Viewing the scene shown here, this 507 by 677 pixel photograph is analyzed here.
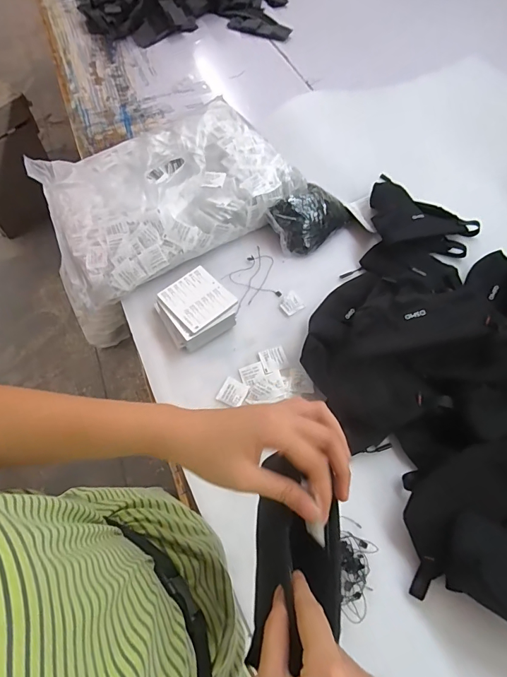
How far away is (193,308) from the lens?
0.650 metres

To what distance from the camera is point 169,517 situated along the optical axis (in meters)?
0.413

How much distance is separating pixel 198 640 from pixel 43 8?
5.985 feet

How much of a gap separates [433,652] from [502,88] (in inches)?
50.21

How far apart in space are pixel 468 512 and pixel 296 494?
310 millimetres

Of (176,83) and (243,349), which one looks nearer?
(243,349)

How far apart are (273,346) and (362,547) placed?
31.4cm

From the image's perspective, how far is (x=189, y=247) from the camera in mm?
705

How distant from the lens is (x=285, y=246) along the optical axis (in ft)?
2.464

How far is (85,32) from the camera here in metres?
1.231

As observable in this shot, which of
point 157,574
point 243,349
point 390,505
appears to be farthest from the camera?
point 243,349

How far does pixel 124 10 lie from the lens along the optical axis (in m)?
1.167

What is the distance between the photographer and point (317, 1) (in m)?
1.527

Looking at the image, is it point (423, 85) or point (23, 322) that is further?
point (23, 322)

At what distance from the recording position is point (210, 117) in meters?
0.838

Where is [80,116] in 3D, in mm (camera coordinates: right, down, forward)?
(-434, -557, 1021)

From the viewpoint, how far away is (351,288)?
0.673 m

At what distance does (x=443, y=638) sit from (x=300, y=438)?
0.369 m

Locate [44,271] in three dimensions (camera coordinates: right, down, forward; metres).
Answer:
(-0.908, -0.292, 1.760)

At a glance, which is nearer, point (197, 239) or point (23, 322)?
point (197, 239)

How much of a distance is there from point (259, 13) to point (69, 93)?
664 millimetres

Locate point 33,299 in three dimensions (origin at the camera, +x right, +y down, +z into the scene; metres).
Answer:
(-0.931, -0.163, 1.717)

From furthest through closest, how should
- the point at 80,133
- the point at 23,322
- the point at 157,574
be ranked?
the point at 23,322 → the point at 80,133 → the point at 157,574
